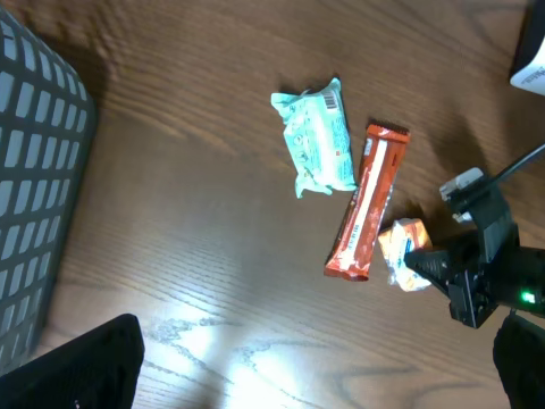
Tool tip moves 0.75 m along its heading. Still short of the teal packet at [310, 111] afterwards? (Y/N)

N

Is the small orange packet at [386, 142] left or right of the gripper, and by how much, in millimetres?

Centering the tool tip on the small orange packet at [386, 142] calls for a sideways translation of 78 mm to the right.

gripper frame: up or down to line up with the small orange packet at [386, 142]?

For pointing at the small orange packet at [386, 142], the required vertical shift in the gripper frame is down.

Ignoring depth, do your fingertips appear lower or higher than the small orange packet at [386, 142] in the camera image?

The fingertips are lower in the camera image.

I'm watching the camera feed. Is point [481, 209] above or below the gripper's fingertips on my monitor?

Point [481, 209] appears above the gripper's fingertips in the picture.

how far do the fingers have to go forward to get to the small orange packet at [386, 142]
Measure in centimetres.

Measured along the approach axis, the fingertips are short of the small orange packet at [386, 142] by 33.4 cm.

